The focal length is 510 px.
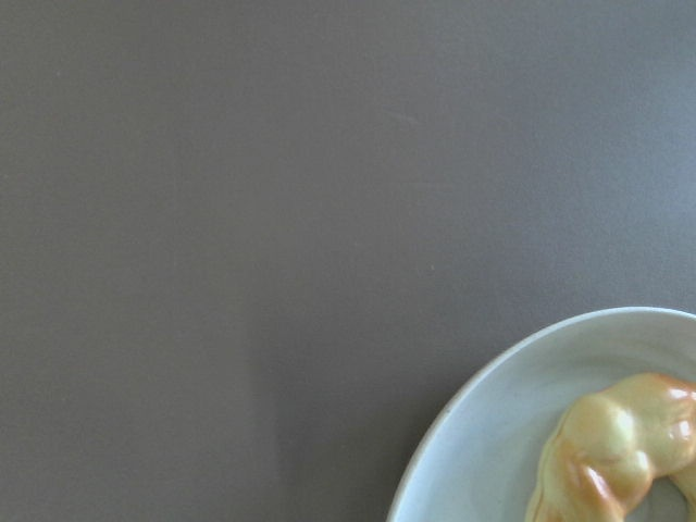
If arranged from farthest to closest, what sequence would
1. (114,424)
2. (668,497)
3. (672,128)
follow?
(672,128), (668,497), (114,424)

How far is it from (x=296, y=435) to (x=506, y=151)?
0.143m

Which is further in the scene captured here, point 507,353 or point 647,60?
point 647,60

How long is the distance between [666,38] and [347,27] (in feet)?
0.516

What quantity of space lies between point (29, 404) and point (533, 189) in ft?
0.677

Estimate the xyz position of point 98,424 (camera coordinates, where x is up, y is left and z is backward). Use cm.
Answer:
(-5.4, 8.5, -17.1)

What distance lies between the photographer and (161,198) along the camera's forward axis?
0.607ft

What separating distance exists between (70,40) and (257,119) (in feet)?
0.242

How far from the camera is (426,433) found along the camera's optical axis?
0.629 ft

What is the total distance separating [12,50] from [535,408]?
23.7 cm

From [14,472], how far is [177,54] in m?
0.157

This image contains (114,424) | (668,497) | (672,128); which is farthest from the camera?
(672,128)

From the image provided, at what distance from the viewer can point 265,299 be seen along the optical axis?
7.36 inches

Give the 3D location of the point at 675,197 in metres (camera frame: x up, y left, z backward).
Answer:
(0.030, -0.149, -0.230)

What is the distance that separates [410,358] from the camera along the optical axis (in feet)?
0.638

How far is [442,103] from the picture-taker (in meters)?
0.212

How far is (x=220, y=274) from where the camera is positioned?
0.607 feet

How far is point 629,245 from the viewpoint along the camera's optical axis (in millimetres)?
221

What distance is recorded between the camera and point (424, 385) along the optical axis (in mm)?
194

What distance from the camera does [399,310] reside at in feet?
0.644

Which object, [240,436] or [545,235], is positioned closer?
[240,436]

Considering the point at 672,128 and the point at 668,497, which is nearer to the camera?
the point at 668,497

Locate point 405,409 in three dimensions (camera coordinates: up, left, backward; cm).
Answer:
(-5.5, -2.1, -19.1)
